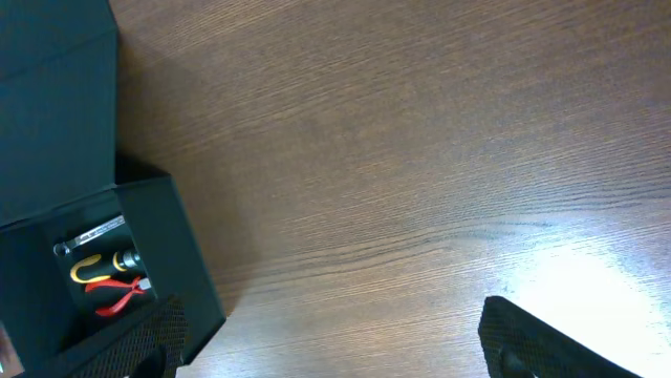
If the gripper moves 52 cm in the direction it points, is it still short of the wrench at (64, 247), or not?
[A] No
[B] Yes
A
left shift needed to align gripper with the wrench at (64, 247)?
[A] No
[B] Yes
B
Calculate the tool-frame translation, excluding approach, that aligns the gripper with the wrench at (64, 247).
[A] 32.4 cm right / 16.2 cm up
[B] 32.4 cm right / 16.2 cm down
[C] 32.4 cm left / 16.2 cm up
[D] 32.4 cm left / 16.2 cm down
D
